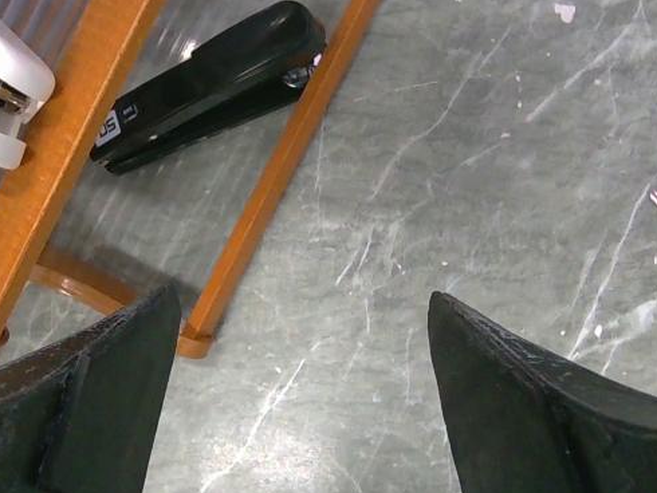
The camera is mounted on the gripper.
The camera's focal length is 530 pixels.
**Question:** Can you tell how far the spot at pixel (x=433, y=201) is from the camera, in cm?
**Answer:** 31.9

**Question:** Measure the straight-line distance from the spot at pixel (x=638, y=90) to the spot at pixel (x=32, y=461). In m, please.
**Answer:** 0.351

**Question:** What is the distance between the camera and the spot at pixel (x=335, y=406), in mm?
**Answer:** 321

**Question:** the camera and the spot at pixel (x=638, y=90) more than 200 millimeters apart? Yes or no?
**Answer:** Yes

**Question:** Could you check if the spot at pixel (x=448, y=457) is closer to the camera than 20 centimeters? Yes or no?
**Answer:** No

